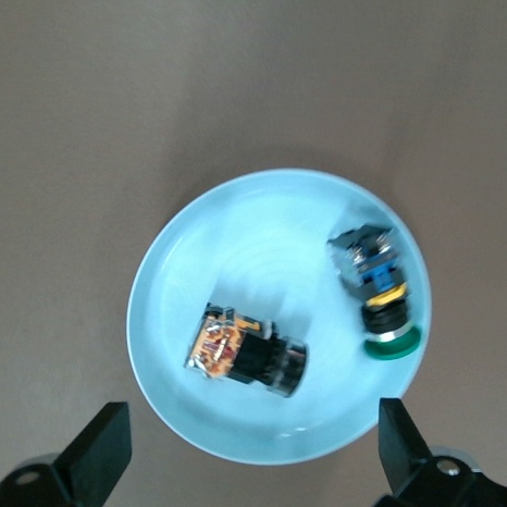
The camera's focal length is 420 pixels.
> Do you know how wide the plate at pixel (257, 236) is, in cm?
18.4cm
